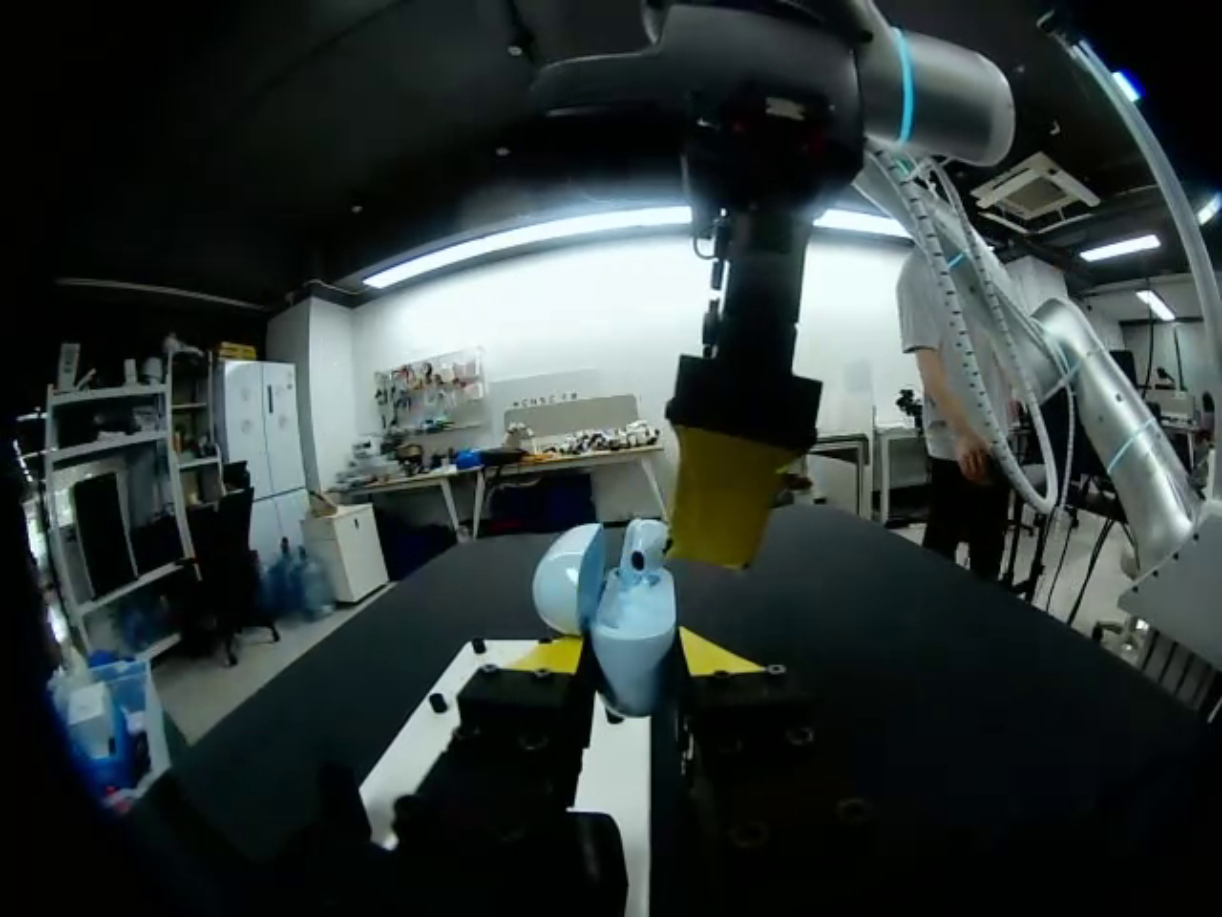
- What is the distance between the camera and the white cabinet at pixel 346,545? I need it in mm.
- 2084 mm
